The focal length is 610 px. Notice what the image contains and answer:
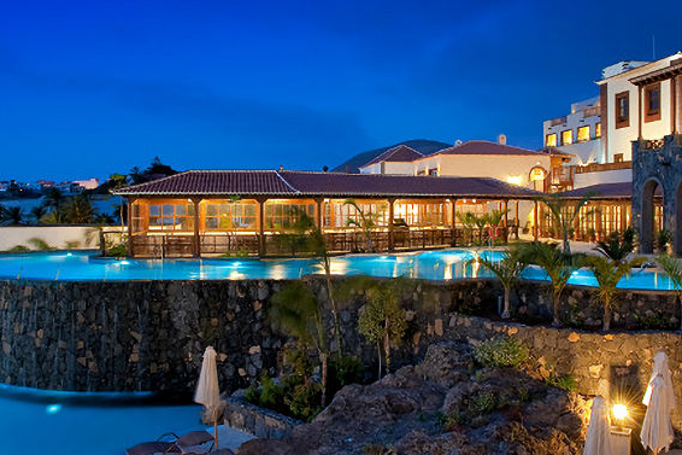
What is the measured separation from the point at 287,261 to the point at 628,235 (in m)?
12.0

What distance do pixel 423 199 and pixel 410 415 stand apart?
61.1 feet

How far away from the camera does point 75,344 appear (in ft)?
51.1

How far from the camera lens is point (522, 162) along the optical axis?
37006mm

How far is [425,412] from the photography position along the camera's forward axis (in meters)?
9.80

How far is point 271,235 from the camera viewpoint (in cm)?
2407

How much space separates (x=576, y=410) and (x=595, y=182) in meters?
24.9

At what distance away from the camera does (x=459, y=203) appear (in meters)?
30.8

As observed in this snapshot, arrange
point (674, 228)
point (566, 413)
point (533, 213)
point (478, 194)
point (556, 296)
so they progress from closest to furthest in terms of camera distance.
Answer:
point (566, 413) < point (556, 296) < point (674, 228) < point (478, 194) < point (533, 213)

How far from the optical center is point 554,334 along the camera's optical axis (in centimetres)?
1085

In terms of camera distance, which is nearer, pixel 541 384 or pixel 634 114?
pixel 541 384

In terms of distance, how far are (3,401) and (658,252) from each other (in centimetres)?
2056

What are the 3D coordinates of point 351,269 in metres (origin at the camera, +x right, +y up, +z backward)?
(0.27, -1.14, -16.48)

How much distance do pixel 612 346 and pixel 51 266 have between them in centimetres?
1760

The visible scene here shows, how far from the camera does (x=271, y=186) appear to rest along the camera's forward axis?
24460 millimetres

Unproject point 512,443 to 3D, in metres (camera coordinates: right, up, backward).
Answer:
(2.29, -2.89, -8.20)

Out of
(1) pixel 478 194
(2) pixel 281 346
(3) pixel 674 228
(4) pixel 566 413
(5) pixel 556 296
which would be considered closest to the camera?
(4) pixel 566 413

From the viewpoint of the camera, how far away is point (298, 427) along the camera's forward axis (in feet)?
32.3

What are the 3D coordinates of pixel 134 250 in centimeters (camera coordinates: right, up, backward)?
(-796, -88, -2318)

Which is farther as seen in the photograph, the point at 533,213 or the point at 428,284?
the point at 533,213

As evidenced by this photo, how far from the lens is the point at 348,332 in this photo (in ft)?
46.1

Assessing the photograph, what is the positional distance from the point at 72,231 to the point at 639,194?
24.3m

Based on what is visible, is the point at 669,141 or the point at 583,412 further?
the point at 669,141
